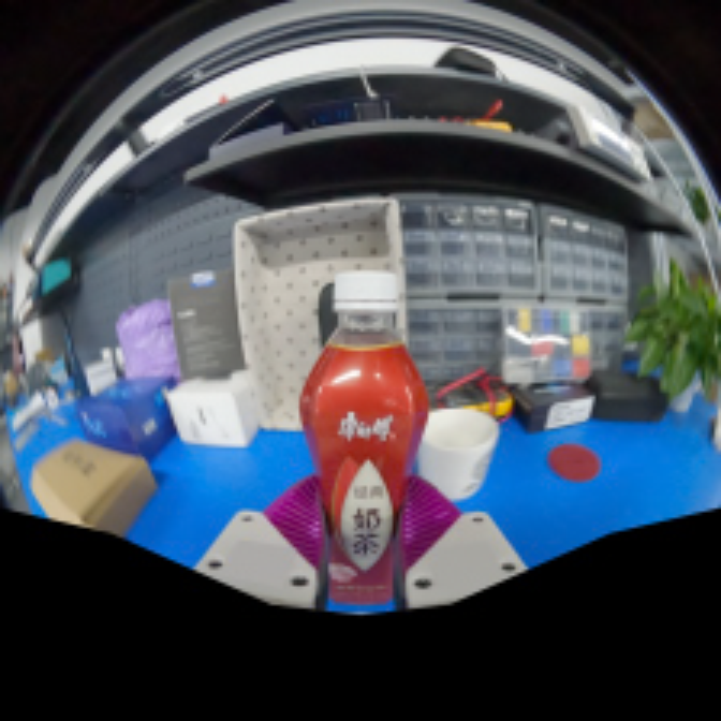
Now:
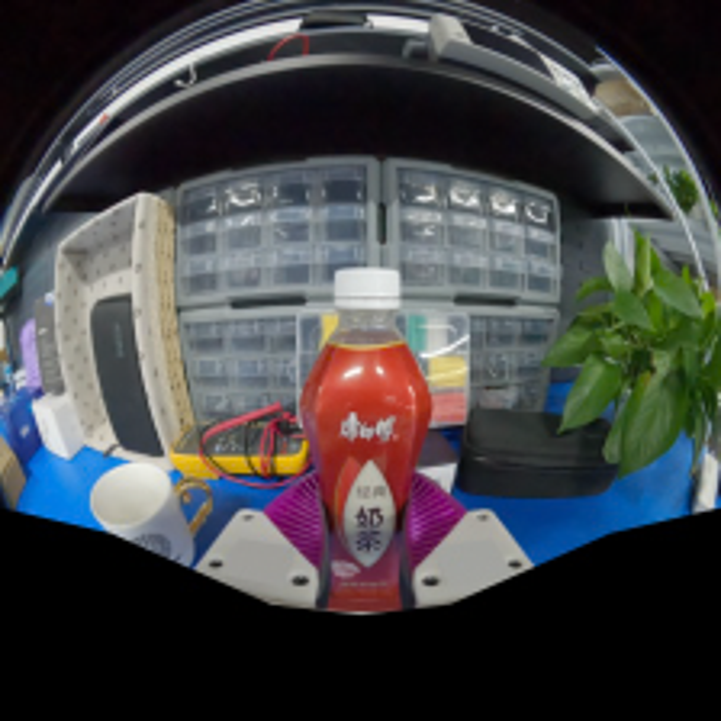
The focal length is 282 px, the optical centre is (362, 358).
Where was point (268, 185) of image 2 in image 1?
[468, 211]
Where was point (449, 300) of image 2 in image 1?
[573, 301]
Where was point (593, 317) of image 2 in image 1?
[648, 312]
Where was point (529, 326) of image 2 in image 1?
[612, 318]
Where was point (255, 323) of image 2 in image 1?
[465, 312]
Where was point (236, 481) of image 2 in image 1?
hidden
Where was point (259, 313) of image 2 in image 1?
[468, 305]
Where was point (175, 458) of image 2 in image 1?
hidden
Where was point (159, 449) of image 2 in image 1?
hidden
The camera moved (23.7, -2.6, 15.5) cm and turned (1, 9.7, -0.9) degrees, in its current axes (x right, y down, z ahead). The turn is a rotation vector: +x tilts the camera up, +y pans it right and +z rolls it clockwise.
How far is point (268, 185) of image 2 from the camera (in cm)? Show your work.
In image 1: (468, 211)
Lens distortion: too large to triangulate
Depth by eye ~ 29.2 cm
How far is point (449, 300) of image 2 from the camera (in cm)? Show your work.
In image 1: (573, 301)
Lens distortion: too large to triangulate
Depth by eye ~ 35.0 cm
